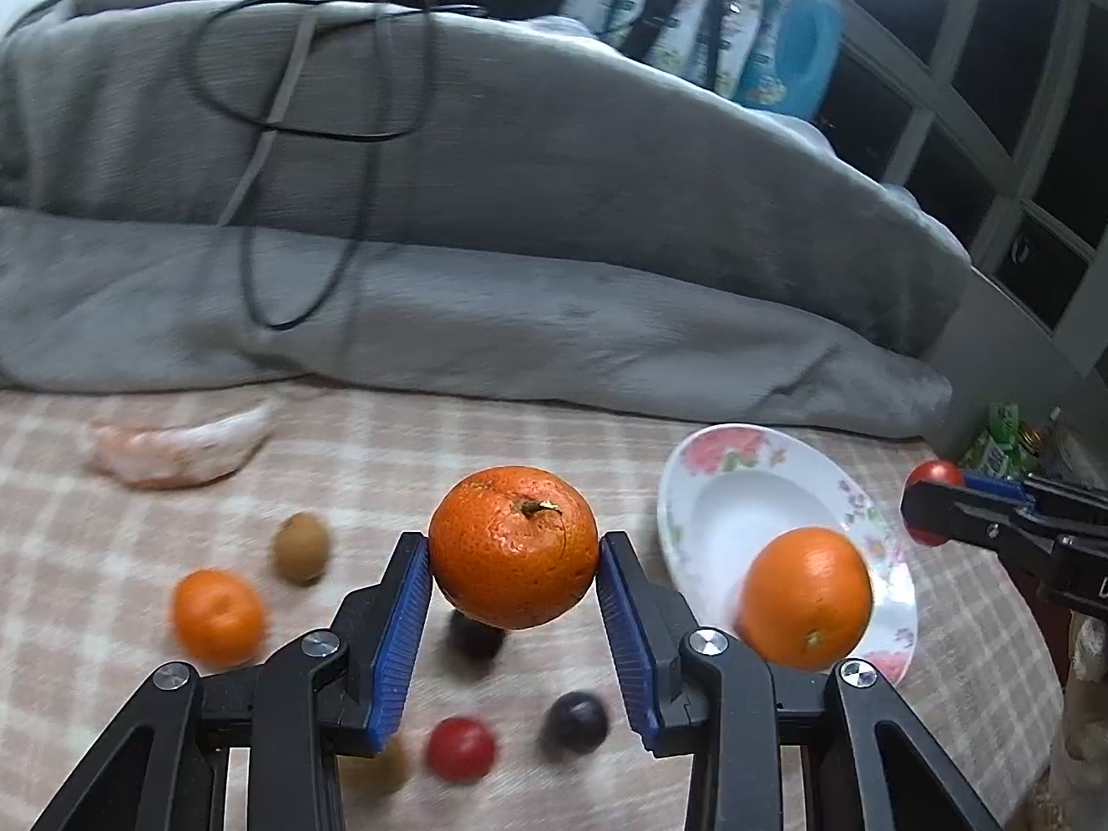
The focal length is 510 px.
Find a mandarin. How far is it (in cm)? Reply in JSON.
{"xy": [515, 544], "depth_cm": 10.4}
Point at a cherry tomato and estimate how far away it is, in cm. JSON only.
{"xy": [460, 748], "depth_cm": 14.0}
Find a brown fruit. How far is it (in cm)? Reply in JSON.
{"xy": [303, 547], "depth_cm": 18.2}
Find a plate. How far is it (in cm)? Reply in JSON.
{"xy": [724, 448], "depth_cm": 27.8}
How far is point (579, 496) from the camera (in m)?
0.119
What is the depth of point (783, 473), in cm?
28.5
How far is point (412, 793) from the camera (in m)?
0.138
